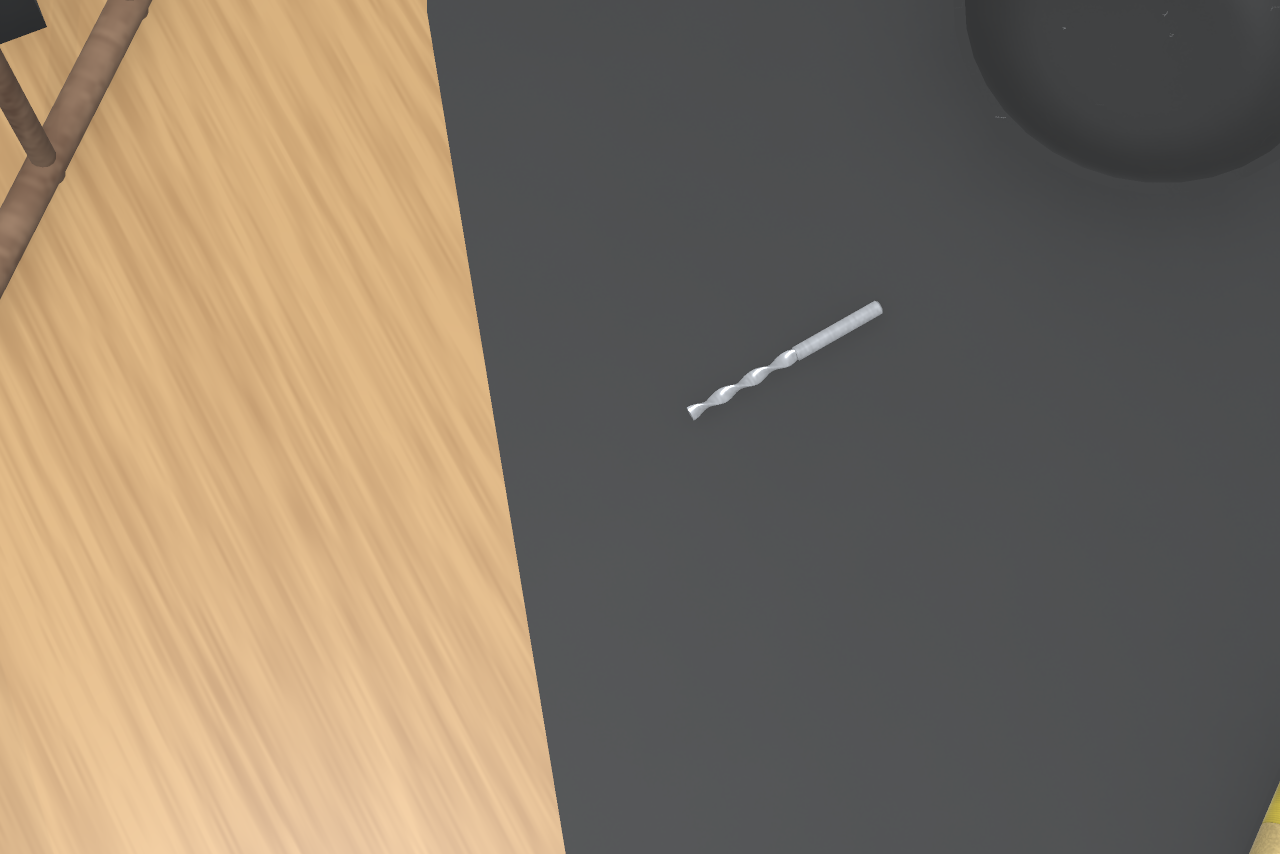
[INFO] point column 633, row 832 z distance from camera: 22.5 inches
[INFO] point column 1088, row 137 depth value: 24.6 inches
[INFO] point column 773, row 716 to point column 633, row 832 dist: 1.7 inches
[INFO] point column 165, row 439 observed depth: 23.7 inches
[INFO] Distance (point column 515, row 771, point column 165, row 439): 4.8 inches
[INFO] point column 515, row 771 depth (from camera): 22.7 inches
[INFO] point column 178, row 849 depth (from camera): 22.4 inches
